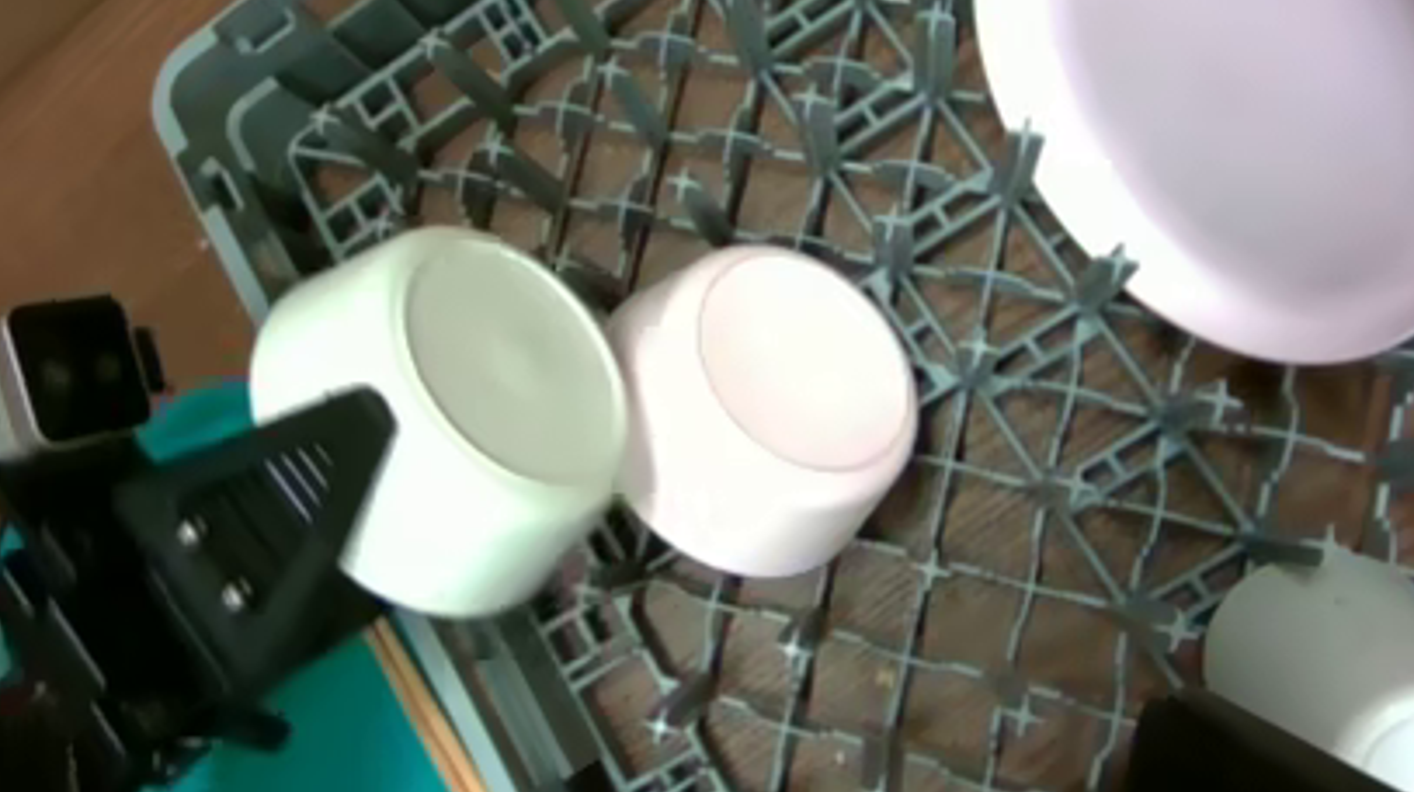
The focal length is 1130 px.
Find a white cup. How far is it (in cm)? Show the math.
Location: (439, 321)
Edge pixels: (365, 256), (544, 578)
Span in pixels = sqrt((544 - 365)^2 + (578 - 256)^2) = 368 px
Real span ≈ 10.6 cm
Depth = focal length * real span / span in pixels = 1130 * 10.6 / 368 = 32.5 cm
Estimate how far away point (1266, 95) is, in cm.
33.3
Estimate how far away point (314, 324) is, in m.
0.320
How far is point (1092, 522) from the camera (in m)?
0.429
